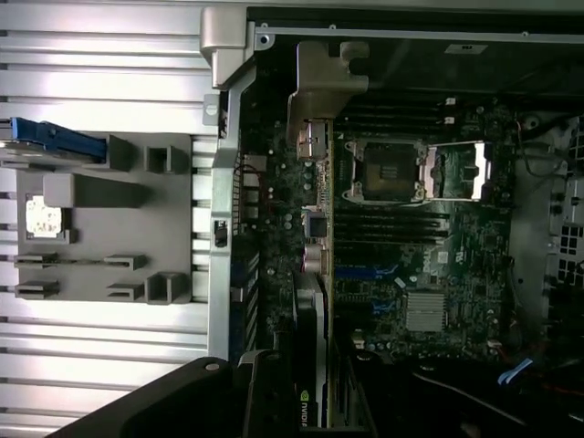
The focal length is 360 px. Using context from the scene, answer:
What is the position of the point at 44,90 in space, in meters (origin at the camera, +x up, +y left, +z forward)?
(0.165, 0.307, 0.442)

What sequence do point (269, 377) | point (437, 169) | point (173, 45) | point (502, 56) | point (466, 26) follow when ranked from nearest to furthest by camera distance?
point (269, 377)
point (466, 26)
point (502, 56)
point (437, 169)
point (173, 45)

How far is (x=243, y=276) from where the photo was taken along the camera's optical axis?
1.022 ft

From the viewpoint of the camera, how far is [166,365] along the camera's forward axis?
0.453 metres

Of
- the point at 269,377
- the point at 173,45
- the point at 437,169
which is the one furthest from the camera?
the point at 173,45

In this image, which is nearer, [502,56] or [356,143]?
[502,56]

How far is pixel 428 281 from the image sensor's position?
1.368ft

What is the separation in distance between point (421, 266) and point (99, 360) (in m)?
0.419

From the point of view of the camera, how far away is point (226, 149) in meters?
0.283

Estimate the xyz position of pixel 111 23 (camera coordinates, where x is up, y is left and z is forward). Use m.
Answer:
(0.244, 0.219, 0.433)

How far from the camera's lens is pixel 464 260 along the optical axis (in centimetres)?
41.4

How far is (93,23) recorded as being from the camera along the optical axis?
1.424 feet

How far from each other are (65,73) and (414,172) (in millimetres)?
440

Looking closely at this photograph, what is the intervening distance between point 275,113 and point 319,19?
0.159m

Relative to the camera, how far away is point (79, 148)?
1.167ft

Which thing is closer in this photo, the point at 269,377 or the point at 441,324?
the point at 269,377

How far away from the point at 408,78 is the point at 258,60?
6.89 inches

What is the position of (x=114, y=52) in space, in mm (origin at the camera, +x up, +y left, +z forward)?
(209, 216, 435)

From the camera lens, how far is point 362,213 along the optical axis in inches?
16.29

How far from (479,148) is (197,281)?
13.83 inches

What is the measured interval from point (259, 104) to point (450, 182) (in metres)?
0.231

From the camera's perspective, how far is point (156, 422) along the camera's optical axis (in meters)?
0.080
